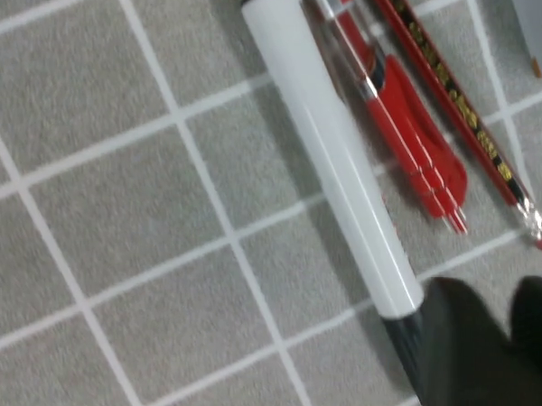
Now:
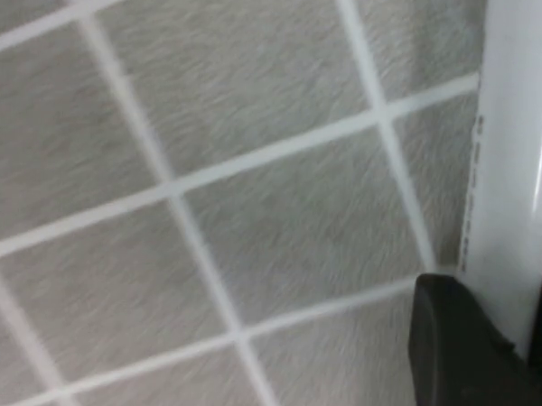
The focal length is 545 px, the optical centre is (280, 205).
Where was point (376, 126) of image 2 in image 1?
[174, 127]
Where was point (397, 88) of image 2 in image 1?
[185, 98]
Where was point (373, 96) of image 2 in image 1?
[168, 104]
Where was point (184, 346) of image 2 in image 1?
[33, 326]
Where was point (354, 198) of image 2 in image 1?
[165, 185]
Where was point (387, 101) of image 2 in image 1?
[180, 108]
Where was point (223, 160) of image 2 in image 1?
[52, 161]
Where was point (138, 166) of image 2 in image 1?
out of view
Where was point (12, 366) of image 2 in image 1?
out of view
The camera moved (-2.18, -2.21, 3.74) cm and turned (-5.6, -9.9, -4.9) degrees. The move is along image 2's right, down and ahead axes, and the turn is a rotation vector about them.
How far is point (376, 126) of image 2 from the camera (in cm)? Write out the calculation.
Same point in image 1: (174, 127)
Lens distortion: small
With the camera's turn undone = (174, 127) rotated by (5.6, 9.9, 4.9) degrees = (278, 69)
Shift in x = 278 - 376 = -98 px
Pixels from centre = 278 - 280 = -2 px
Depth = (focal length * move right - pixels from centre * move ahead) / shift = (545 * (-2.18) - (-2) * 3.74) / (-98) = (-1188.1 - (-7.48)) / (-98) = -1180.62 / (-98) = 12.0 cm
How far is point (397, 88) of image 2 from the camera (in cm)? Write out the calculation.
Same point in image 1: (185, 98)
Lens distortion: small
With the camera's turn undone = (185, 98) rotated by (5.6, 9.9, 4.9) degrees = (291, 39)
Shift in x = 291 - 397 = -106 px
Pixels from centre = 291 - 280 = 11 px
Depth = (focal length * move right - pixels from centre * move ahead) / shift = (545 * (-2.18) - 11 * 3.74) / (-106) = (-1188.1 - 41.14) / (-106) = -1229.24 / (-106) = 11.6 cm
